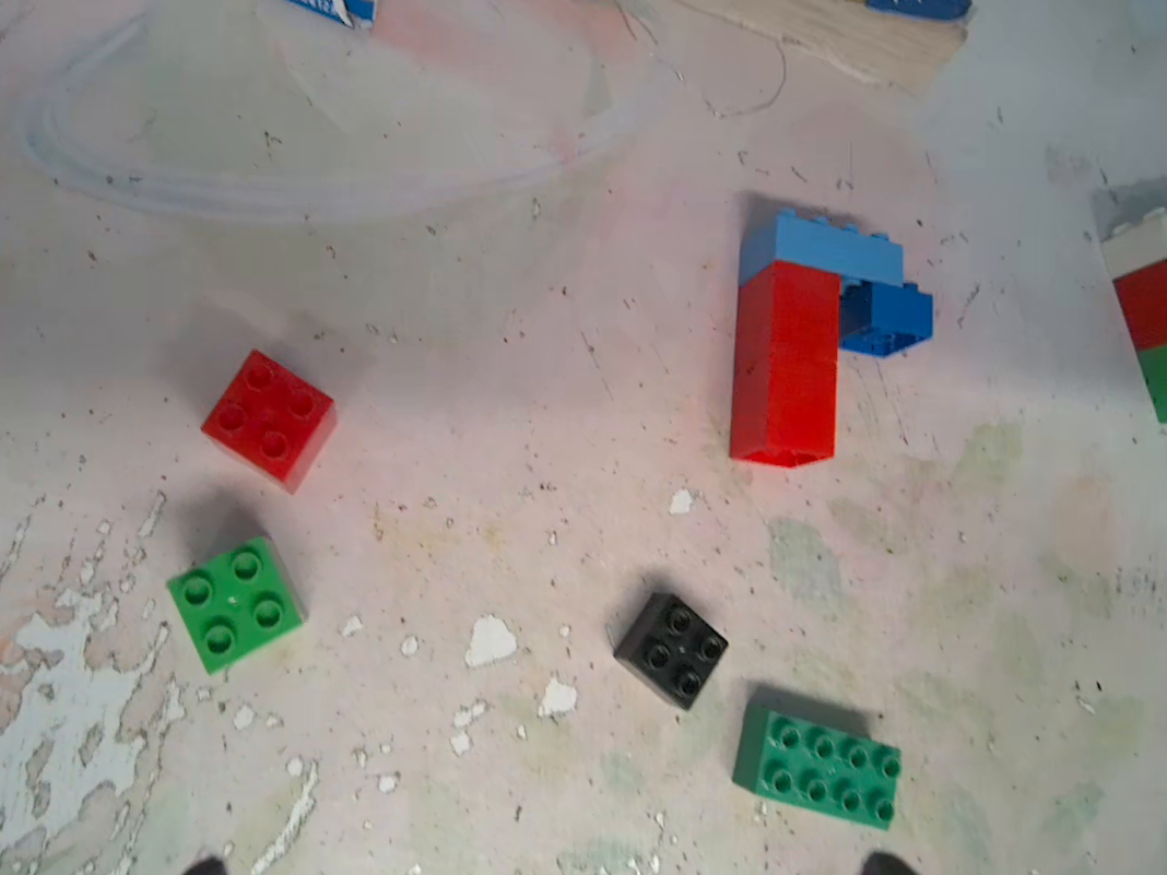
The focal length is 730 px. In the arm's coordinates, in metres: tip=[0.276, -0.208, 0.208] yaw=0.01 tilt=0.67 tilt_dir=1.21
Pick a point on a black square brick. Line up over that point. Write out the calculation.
Black square brick: at (672, 647)
Where the gripper would land: (402, 671)
Offset right in the image ≈ 0.103 m
Offset up in the image ≈ 0.006 m
Image right, in the arm's axes = (cos(yaw), sin(yaw)) = (cos(0.01), sin(0.01)) = (1.000, 0.010)
Image up, in the arm's axes = (-sin(yaw), cos(yaw)) = (-0.010, 1.000)
Move = offset right × image right + offset up × image up = 0.103 × (1.000, 0.010) + 0.006 × (-0.010, 1.000) = (0.103, 0.007) m
Goal = tip + move = (0.276, -0.208) + (0.103, 0.007) = (0.379, -0.201) m
Distance to move = √(0.103² + 0.007²) = 0.103 m
Already lined up (within 0.02 m)? 0.103 ≥ 0.02, so no
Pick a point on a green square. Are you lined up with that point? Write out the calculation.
Green square: at (235, 603)
Where the gripper would land: (402, 671)
Offset right in the image ≈ -0.057 m
Offset up in the image ≈ 0.026 m
Image right, in the arm's axes = (cos(yaw), sin(yaw)) = (cos(0.01), sin(0.01)) = (1.000, 0.010)
Image up, in the arm's axes = (-sin(yaw), cos(yaw)) = (-0.010, 1.000)
Move = offset right × image right + offset up × image up = -0.057 × (1.000, 0.010) + 0.026 × (-0.010, 1.000) = (-0.057, 0.025) m
Goal = tip + move = (0.276, -0.208) + (-0.057, 0.025) = (0.219, -0.183) m
Distance to move = √((-0.057)² + 0.025²) = 0.062 m
Lined up (within 0.02 m)? 0.062 ≥ 0.02, so no
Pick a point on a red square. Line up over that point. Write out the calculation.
Red square: at (268, 417)
Where the gripper would land: (402, 671)
Offset right in the image ≈ -0.050 m
Offset up in the image ≈ 0.084 m
Image right, in the arm's axes = (cos(yaw), sin(yaw)) = (cos(0.01), sin(0.01)) = (1.000, 0.010)
Image up, in the arm's axes = (-sin(yaw), cos(yaw)) = (-0.010, 1.000)
Move = offset right × image right + offset up × image up = -0.050 × (1.000, 0.010) + 0.084 × (-0.010, 1.000) = (-0.051, 0.084) m
Goal = tip + move = (0.276, -0.208) + (-0.051, 0.084) = (0.225, -0.124) m
Distance to move = √((-0.051)² + 0.084²) = 0.098 m
Already lined up (within 0.02 m)? 0.098 ≥ 0.02, so no
